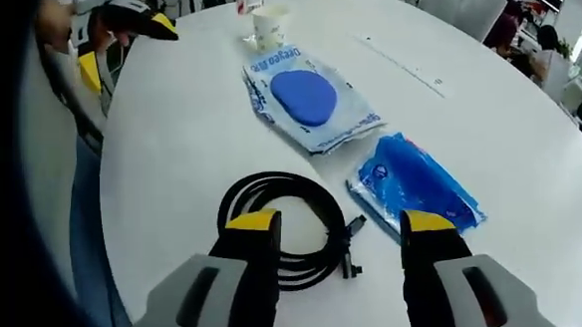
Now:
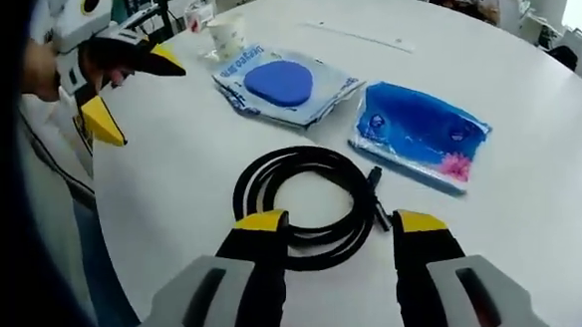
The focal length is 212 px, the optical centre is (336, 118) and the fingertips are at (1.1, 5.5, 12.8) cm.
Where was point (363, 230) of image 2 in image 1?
[324, 271]
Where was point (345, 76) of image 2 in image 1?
[368, 110]
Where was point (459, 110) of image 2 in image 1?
[462, 190]
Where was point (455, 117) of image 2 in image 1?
[455, 196]
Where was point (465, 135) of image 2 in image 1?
[459, 214]
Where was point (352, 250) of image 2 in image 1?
[310, 283]
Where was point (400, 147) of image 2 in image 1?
[393, 204]
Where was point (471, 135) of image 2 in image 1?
[464, 217]
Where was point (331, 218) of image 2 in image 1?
[306, 248]
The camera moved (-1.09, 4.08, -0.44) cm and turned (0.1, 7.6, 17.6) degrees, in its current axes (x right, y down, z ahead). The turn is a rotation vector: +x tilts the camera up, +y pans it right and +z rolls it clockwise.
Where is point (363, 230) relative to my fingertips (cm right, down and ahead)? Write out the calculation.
Same point in image 1: (324, 271)
Lens distortion: too large to triangulate
Depth ≈ 14.8 cm
Right of the camera ≈ 2.1 cm
Down from the camera ≈ 8.7 cm
Offset = (right, down, depth) - fingertips = (2.1, 8.7, 14.8) - (1.1, 5.5, 12.8) = (1.0, 3.2, 2.0) cm
Is that point where the fingertips would close? no
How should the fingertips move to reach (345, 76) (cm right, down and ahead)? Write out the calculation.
Same point in image 1: (368, 110)
Lens distortion: small
Corrected for the turn = (368, 110) rotated by (-0.1, -7.6, -17.6) degrees = (336, 106)
Shift in y = 106 - 76 = 30 px
Pixels from centre = 106 - 118 = -12 px
Depth = (focal length × move down - pixels from centre × move ahead) / shift = (212 × 4.08 - (-12) × (-0.44)) / 30 = (864.96 - 5.28) / 30 = 859.68 / 30 = 28.7 cm
Right of the camera ≈ 1.2 cm
Down from the camera ≈ -5.9 cm
Offset = (right, down, depth) - fingertips = (1.2, -5.9, 28.7) - (1.1, 5.5, 12.8) = (0.1, -11.4, 15.9) cm
Is that point where the fingertips would close? no
